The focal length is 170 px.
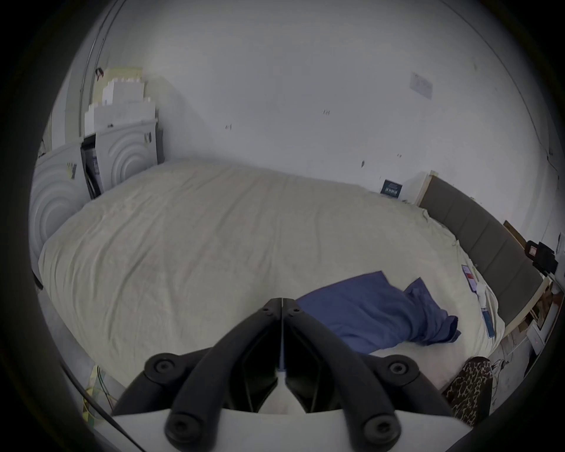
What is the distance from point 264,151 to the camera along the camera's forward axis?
108.2 centimetres

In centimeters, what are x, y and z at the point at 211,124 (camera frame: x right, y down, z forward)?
(-51.7, -73.8, 99.0)

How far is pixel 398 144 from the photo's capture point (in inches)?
36.46

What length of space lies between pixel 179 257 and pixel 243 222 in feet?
0.728

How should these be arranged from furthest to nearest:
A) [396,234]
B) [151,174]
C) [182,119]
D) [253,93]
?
[182,119] > [253,93] > [151,174] > [396,234]

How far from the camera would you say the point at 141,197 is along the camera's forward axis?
53.3 cm

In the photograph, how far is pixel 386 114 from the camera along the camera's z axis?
0.828 meters

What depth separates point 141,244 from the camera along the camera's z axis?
35.3 centimetres

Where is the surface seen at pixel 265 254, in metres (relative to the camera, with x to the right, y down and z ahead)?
(-0.045, 0.072, 0.421)

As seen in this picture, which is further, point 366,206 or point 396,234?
point 366,206

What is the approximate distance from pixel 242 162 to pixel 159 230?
0.875 metres

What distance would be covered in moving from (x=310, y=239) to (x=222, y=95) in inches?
44.67

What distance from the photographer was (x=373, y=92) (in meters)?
0.764

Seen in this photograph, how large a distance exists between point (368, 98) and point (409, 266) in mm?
1051

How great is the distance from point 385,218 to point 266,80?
1099mm

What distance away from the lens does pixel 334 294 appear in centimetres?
34.8

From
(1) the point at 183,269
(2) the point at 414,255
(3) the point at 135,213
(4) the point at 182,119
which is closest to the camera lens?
(1) the point at 183,269

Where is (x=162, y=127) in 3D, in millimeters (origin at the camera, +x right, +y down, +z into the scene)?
(-1008, -829, 991)

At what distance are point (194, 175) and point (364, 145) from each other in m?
1.095

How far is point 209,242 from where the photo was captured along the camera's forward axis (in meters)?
0.418

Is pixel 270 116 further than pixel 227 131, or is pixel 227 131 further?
pixel 227 131

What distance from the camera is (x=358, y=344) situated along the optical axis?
24.2cm

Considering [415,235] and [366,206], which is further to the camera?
[366,206]
